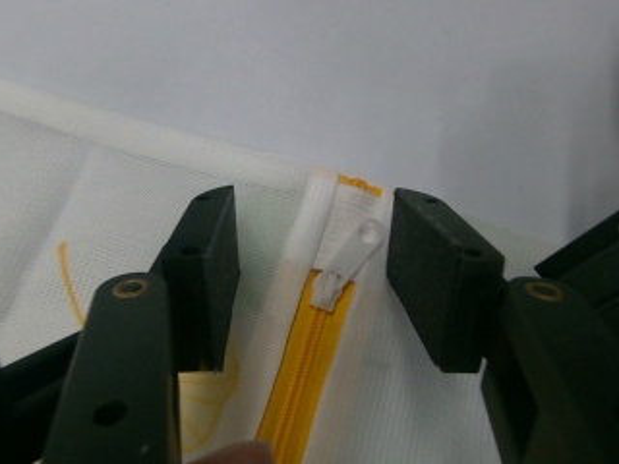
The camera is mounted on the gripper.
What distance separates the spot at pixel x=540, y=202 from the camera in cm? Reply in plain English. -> Maybe 13.0 cm.
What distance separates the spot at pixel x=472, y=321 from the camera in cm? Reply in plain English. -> Maybe 7.6 cm.
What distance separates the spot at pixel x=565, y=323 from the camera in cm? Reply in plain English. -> Maybe 6.5 cm.
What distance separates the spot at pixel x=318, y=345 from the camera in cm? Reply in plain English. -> Maybe 10.6 cm.
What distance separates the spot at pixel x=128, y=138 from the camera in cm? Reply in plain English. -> Maybe 12.2 cm.
